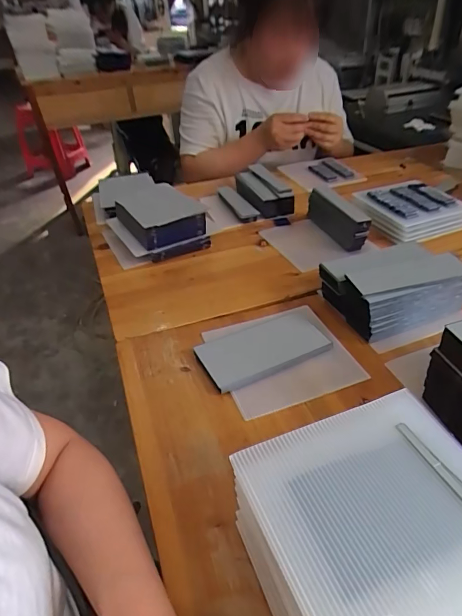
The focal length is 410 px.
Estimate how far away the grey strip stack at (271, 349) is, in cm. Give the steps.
Endpoints: (206, 373), (315, 326)
Real size ~ 15.0 cm
Size in the image = sqrt((315 - 206)**2 + (373 - 326)**2) = 119 px
Depth = focal length * real size / size in the image = 410 * 15.0 / 119 = 51.7 cm
